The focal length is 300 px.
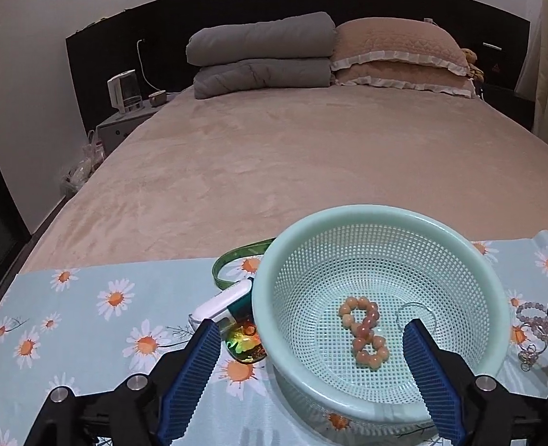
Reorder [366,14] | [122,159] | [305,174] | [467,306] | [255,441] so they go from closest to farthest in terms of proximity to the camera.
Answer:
[255,441] < [467,306] < [305,174] < [122,159] < [366,14]

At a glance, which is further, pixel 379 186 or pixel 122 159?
pixel 122 159

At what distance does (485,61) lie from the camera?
1.258m

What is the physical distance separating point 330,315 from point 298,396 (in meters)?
0.087

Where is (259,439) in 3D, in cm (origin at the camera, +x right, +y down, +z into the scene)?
(-1.7, 17.2, 19.1)

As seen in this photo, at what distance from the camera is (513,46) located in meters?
1.155

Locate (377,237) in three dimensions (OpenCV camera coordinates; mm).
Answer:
(107, 14, 297)

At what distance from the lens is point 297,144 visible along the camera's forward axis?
0.634 meters

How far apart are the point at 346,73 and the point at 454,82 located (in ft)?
1.658

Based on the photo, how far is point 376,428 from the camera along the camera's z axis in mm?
187

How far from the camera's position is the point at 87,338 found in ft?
0.923

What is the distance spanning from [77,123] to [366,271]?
7.032ft

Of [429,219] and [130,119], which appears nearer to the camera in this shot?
[429,219]

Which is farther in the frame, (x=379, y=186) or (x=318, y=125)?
(x=318, y=125)

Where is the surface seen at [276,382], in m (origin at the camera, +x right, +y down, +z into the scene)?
(-0.001, 0.140, 0.234)

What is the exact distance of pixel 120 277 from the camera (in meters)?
0.358

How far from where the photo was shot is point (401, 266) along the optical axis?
29.8cm

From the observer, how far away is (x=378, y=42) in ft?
3.513

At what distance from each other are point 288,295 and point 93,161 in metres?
1.885

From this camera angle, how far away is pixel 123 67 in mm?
1483

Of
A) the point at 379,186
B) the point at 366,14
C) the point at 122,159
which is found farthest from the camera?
the point at 366,14

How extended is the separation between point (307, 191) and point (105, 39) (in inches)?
72.73

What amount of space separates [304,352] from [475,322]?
0.157m
